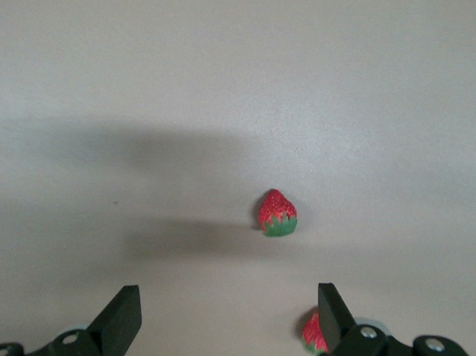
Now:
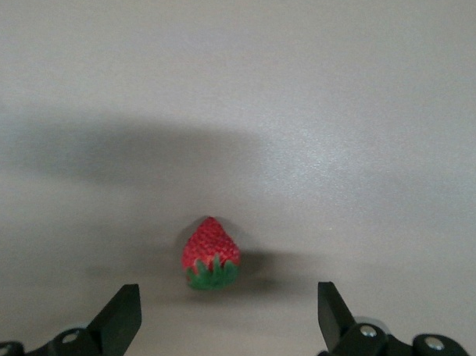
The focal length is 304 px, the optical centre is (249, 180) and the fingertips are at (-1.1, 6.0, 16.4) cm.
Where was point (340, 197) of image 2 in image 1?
[363, 173]
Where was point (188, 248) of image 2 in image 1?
[263, 209]
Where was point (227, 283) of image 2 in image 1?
[292, 231]
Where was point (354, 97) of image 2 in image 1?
[369, 98]
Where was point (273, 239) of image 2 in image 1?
[318, 203]
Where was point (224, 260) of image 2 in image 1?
[289, 215]
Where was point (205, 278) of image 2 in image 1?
[277, 227]
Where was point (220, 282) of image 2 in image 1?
[286, 230]
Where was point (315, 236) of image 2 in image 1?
[347, 201]
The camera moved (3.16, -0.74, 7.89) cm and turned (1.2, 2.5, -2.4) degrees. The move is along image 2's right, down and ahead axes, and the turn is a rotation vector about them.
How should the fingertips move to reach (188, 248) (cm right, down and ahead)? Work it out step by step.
Match in image 1: (263, 209)
Lens distortion: small
Without the rotation = (263, 209) rotated by (-1.2, -2.5, 2.4) degrees = (248, 216)
Parallax in x = 248 − 188 = 60 px
Pixels from centre = 248 − 249 = -1 px
Depth = (focal length × move right − pixels from centre × move ahead) / parallax = (304 × 3.16 − (-1) × 7.89) / 60 = (960.64 − (-7.89)) / 60 = 968.53 / 60 = 16.1 cm
Right of the camera = (x − centre x) × depth / focal length = (188 − 249) × 16.1 / 304 = -3.2 cm
Down from the camera = (y − centre y) × depth / focal length = (248 − 180) × 16.1 / 304 = 3.6 cm
From the fingertips = (right, down, depth) − fingertips = (-3.2, 3.6, 16.1) − (-1.1, 6.0, 16.4) = (-2.1, -2.4, -0.3) cm
If I closed now, would that point be between the fingertips? no
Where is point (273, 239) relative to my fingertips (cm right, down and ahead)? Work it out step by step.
Match in image 1: (318, 203)
Lens distortion: small
Without the rotation = (318, 203) rotated by (-1.2, -2.5, 2.4) degrees = (303, 212)
Parallax in x = 303 − 273 = 30 px
Pixels from centre = 303 − 249 = 54 px
Depth = (focal length × move right − pixels from centre × move ahead) / parallax = (304 × 3.16 − 54 × 7.89) / 30 = (960.64 − 426.06) / 30 = 534.58 / 30 = 17.8 cm
Right of the camera = (x − centre x) × depth / focal length = (273 − 249) × 17.8 / 304 = 1.4 cm
Down from the camera = (y − centre y) × depth / focal length = (239 − 180) × 17.8 / 304 = 3.5 cm
From the fingertips = (right, down, depth) − fingertips = (1.4, 3.5, 17.8) − (-1.1, 6.0, 16.4) = (2.5, -2.5, 1.4) cm
If I closed now, would that point be between the fingertips? no
